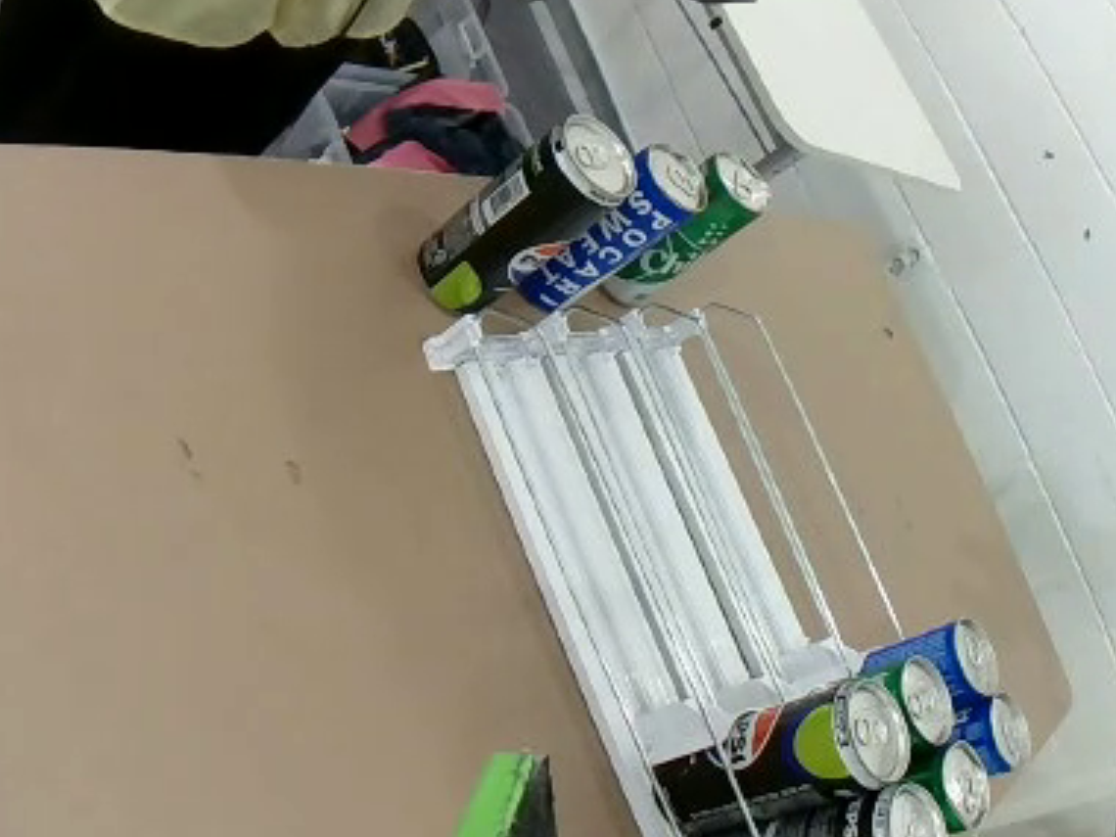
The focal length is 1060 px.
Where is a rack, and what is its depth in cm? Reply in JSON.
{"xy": [685, 624], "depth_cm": 65.6}
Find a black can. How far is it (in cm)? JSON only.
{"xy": [835, 741], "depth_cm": 49.1}
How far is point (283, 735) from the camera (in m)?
0.43
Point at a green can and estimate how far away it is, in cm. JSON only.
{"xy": [735, 189], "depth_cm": 67.7}
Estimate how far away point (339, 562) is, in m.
0.49
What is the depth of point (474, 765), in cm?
50.4
